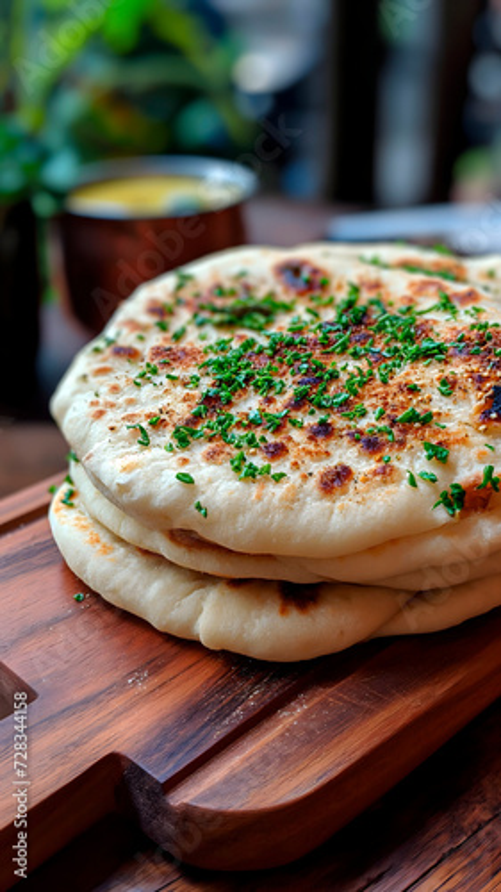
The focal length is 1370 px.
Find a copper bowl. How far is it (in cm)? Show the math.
Location: (145, 238)
Opposite edges: (63, 289), (250, 172)
Span in pixels = sqrt((250 - 63)**2 + (289 - 172)**2) = 221 px
True span ~ 11.7 cm
Distance from the camera = focal length * true span / span in pixels = 1370 * 11.7 / 221 = 72.5 cm
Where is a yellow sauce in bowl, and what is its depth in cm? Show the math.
Location: (152, 197)
Opposite edges: (66, 200), (239, 191)
Span in pixels = sqrt((239 - 66)**2 + (200 - 191)**2) = 173 px
True span ~ 9.9 cm
Distance from the camera = focal length * true span / span in pixels = 1370 * 9.9 / 173 = 78.4 cm
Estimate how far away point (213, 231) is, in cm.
73.3
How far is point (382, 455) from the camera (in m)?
0.519
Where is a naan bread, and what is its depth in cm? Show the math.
Location: (218, 598)
Opposite edges: (61, 552), (371, 634)
Span in pixels = sqrt((371 - 61)**2 + (634 - 552)**2) = 321 px
True span ~ 12.2 cm
Distance from the camera = focal length * true span / span in pixels = 1370 * 12.2 / 321 = 52.1 cm
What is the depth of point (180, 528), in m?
0.522
